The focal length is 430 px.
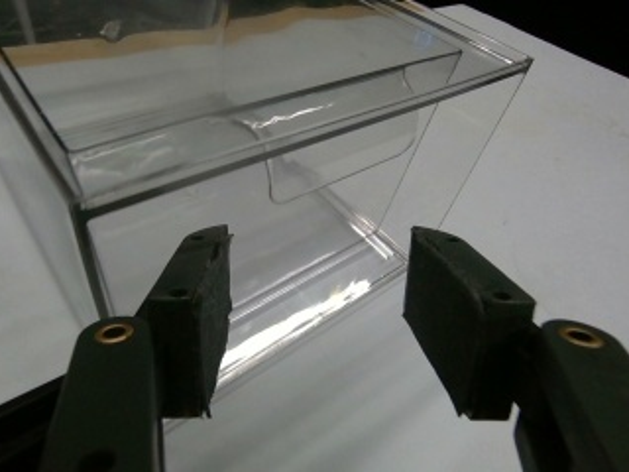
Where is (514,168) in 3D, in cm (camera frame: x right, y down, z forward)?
(14.4, -4.9, 32.2)

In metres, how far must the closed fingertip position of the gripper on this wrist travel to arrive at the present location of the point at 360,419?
0.087

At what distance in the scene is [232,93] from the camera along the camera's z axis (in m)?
0.294

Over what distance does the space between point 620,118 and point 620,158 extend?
8.1 cm

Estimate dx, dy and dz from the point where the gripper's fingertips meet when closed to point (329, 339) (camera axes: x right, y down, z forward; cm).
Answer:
(0.7, 3.8, 7.7)

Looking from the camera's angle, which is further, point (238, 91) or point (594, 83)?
point (594, 83)

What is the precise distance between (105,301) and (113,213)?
16 mm

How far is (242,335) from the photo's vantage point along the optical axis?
183mm

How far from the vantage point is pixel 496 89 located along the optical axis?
0.152 meters

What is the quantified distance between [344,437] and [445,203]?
0.109m

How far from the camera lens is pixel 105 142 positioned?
10.00 inches

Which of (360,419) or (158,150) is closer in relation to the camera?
(360,419)

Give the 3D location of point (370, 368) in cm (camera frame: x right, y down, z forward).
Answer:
(2.3, 5.7, 18.5)

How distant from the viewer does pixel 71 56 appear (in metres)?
0.229

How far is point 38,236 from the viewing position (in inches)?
7.43

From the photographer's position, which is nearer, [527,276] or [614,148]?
[527,276]

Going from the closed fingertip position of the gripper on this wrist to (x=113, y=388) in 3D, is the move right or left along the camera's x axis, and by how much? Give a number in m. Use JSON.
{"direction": "left", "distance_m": 0.026}

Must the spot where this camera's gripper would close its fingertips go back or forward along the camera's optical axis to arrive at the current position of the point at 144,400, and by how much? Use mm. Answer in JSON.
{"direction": "back", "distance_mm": 60}

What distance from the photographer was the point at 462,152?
17.6 cm

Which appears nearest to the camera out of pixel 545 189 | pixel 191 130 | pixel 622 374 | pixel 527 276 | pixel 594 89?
pixel 622 374

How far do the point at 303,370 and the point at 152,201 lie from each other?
11.6 centimetres

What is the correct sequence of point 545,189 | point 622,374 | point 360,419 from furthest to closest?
point 545,189 → point 360,419 → point 622,374

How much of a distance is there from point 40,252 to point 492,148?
1.023 ft

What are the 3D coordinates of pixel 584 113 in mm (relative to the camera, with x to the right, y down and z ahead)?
(248, -114, 415)

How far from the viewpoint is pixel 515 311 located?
7.3cm

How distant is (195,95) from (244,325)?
183mm

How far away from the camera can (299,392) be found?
17.1 cm
